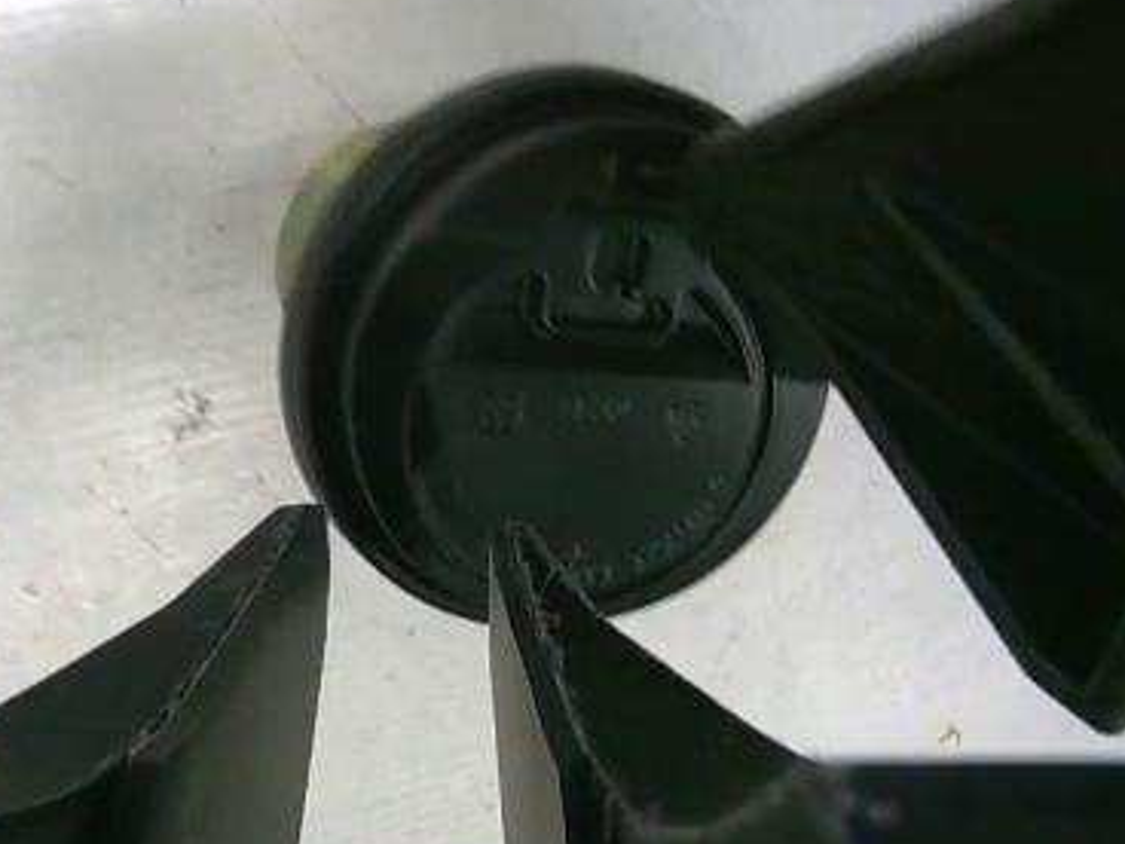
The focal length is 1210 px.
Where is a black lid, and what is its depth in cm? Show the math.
Location: (521, 347)
Edge pixels: (443, 103), (629, 608)
Span in pixels = √((629 - 443)² + (608 - 103)²) = 538 px
Real span ≈ 7.7 cm
Depth = focal length · real span / span in pixels = 1210 · 7.7 / 538 = 17.3 cm
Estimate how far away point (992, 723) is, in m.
0.387
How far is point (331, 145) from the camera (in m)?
0.276
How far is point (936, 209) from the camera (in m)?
0.113
